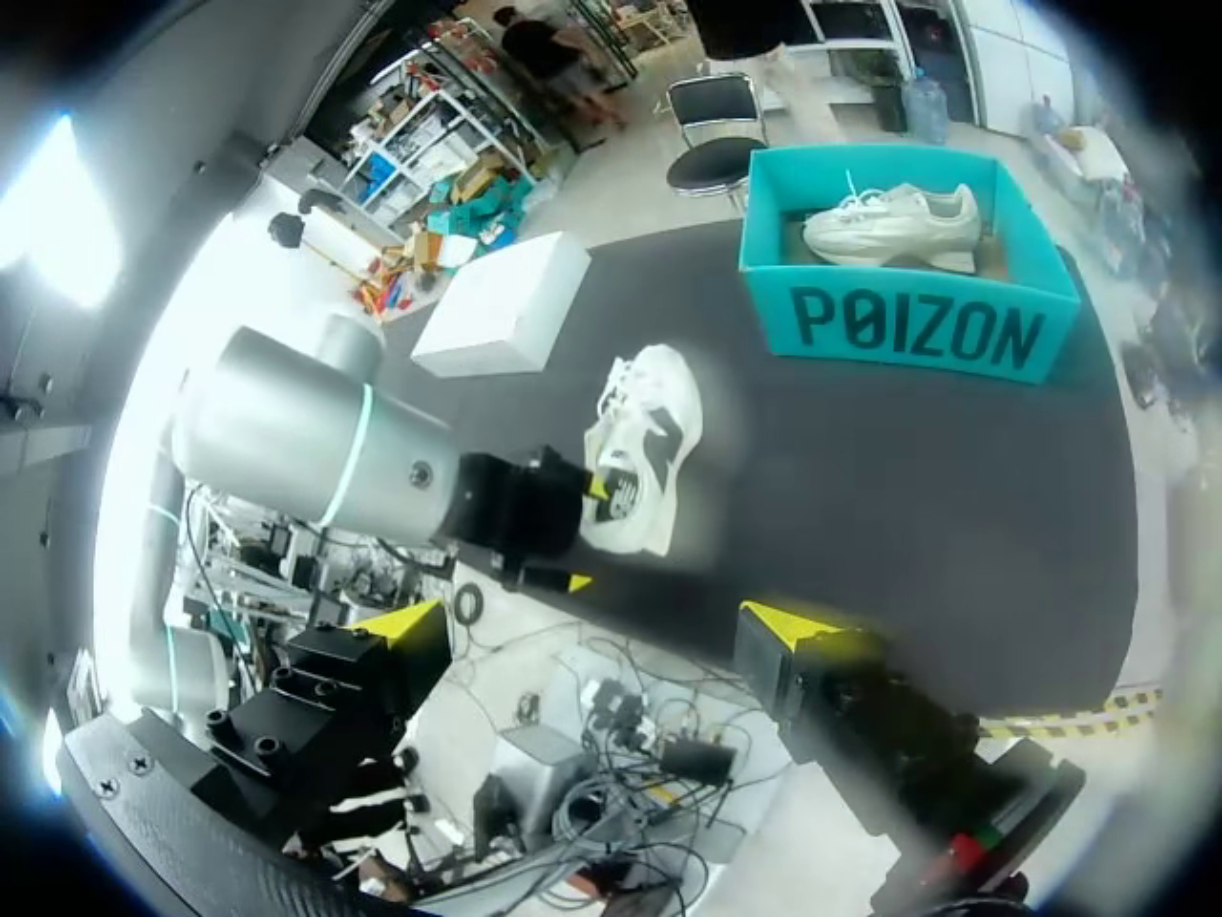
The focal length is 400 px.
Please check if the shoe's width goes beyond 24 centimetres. no
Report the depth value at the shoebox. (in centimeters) approximately 30.2 centimetres
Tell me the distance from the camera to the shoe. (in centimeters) approximately 45.9 centimetres
